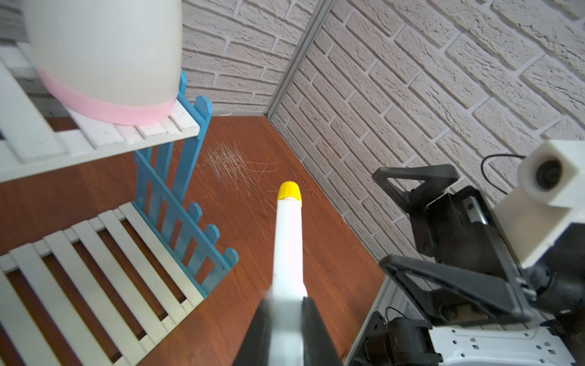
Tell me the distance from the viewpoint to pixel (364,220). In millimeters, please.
Approximately 723 mm.
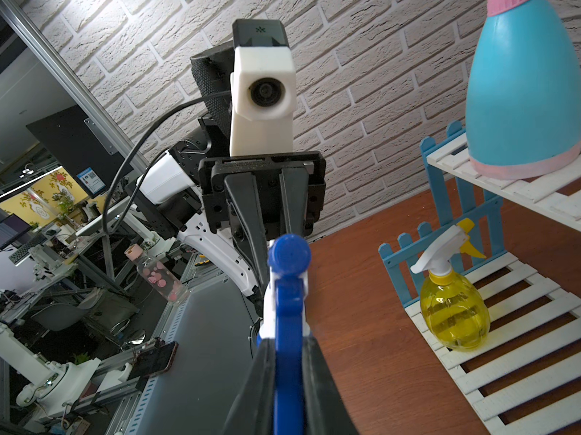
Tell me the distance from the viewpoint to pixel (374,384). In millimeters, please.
Approximately 428 mm.
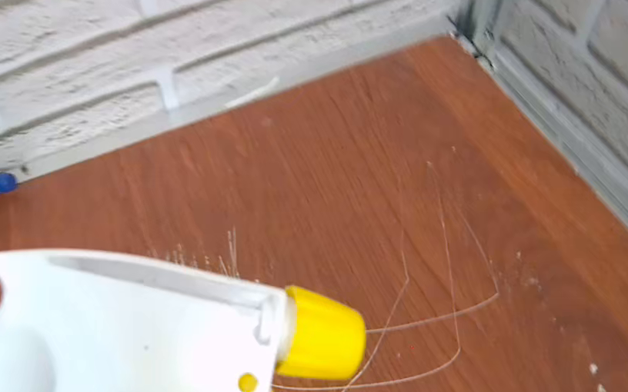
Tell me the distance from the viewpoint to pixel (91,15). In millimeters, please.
Approximately 370 mm.
